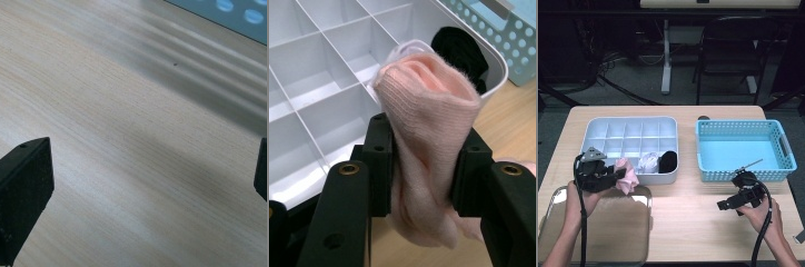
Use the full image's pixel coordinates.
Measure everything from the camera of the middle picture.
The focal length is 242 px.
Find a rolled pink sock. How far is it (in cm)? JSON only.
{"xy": [426, 128], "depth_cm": 8.0}
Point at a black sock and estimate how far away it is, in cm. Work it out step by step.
Pixel: (459, 47)
Opposite edges: (439, 29), (484, 74)
Apparent size = √((484 − 439)² + (74 − 29)²) = 64 px
Physical size ≈ 6.4 cm
Distance from the camera = focal length × physical size ÷ apparent size = 242 × 6.4 ÷ 64 = 24.2 cm
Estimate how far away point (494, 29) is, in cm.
30.5
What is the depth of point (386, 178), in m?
0.082
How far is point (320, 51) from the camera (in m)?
0.264
